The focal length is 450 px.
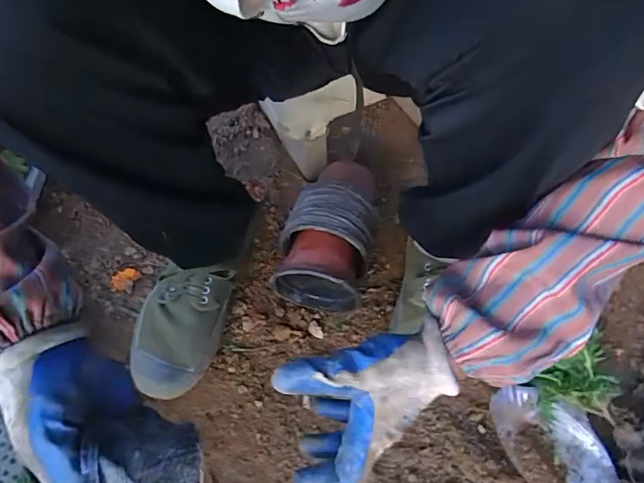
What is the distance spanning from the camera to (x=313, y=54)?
1.200 feet

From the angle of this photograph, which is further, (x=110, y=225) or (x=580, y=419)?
(x=110, y=225)

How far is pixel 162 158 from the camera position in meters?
0.31

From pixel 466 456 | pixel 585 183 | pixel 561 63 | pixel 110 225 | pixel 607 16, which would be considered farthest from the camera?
pixel 110 225

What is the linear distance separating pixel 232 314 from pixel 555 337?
350 mm

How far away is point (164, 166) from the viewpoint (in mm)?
313

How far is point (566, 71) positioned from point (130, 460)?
1.116 ft

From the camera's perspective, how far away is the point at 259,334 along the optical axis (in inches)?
20.64

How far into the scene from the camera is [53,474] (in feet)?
0.88

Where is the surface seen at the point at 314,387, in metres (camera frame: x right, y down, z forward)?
(-0.005, 0.097, 0.298)

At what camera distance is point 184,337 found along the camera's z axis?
480 millimetres

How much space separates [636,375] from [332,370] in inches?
16.56

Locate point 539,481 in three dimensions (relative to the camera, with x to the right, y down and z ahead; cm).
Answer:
(21.5, 23.8, 44.2)

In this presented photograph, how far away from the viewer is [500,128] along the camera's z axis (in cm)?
28.1

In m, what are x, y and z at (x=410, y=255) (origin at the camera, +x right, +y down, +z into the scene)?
(0.106, 0.016, 0.538)

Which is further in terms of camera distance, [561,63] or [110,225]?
[110,225]

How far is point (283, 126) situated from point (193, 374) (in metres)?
0.29

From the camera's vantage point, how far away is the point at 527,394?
48.5 centimetres

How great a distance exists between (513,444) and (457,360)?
229 millimetres

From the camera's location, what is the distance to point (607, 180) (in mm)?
280

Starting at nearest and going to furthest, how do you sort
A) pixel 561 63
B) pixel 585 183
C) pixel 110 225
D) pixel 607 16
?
pixel 607 16 < pixel 561 63 < pixel 585 183 < pixel 110 225

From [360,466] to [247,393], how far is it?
8.56 inches

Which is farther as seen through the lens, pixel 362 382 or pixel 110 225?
pixel 110 225
